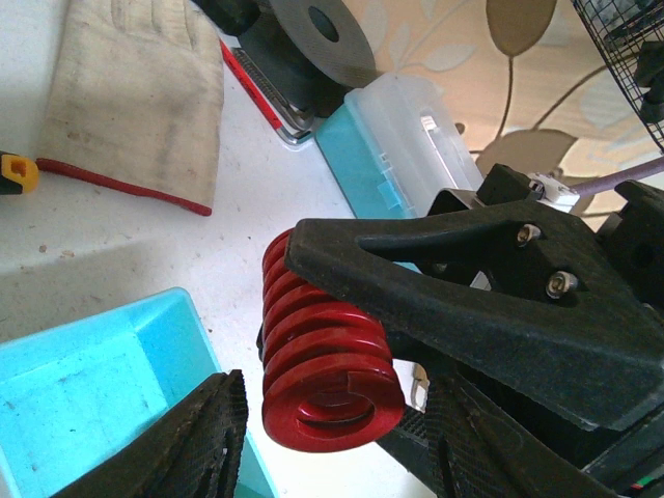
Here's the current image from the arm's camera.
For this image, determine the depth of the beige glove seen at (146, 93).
34.1 centimetres

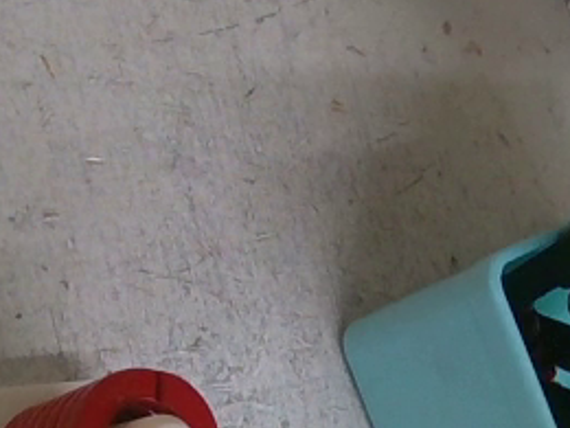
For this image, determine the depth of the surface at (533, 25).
36.6 centimetres

